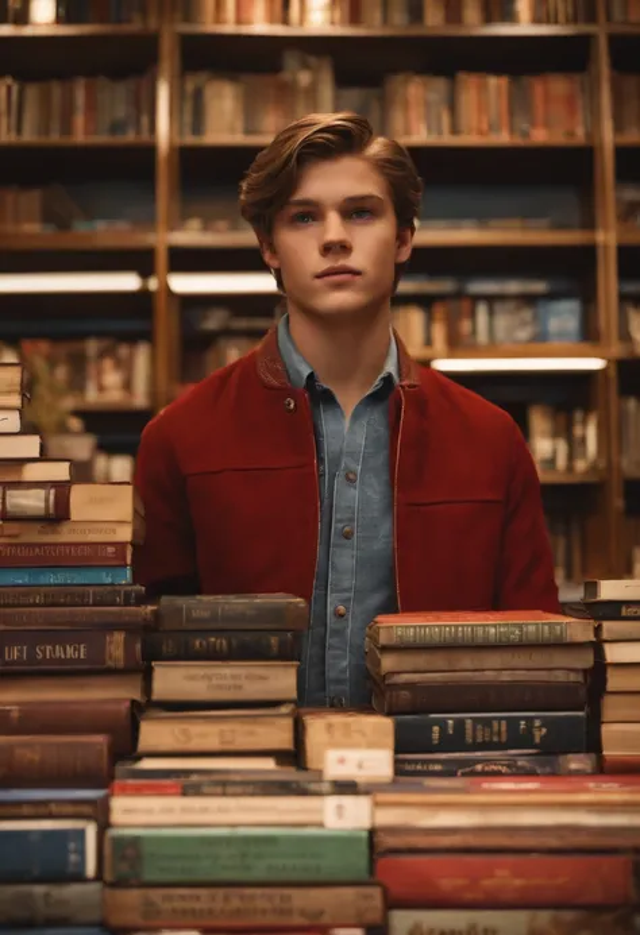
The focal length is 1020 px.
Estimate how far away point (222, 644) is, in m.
0.901
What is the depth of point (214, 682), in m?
0.889
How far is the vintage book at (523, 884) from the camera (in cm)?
74.6
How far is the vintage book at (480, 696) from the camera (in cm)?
87.2
